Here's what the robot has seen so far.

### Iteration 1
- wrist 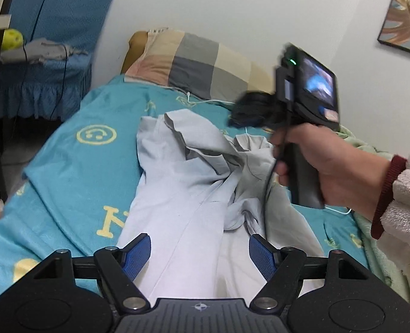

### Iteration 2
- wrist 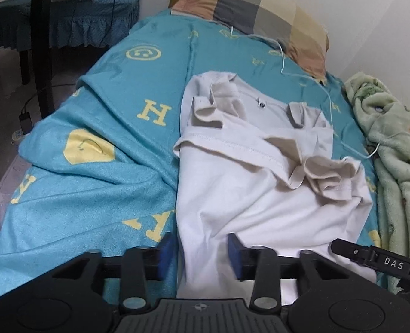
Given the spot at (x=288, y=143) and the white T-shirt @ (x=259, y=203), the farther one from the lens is the spot at (x=288, y=143).
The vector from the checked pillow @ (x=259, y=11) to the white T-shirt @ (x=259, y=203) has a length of 920 mm.
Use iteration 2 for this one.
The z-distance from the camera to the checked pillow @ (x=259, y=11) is 772 mm.
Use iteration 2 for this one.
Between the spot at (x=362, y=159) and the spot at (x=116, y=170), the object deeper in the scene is the spot at (x=362, y=159).
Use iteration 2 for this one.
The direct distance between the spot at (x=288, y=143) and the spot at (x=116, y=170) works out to 194 mm.
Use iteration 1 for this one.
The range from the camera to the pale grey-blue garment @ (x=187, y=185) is 293 mm.
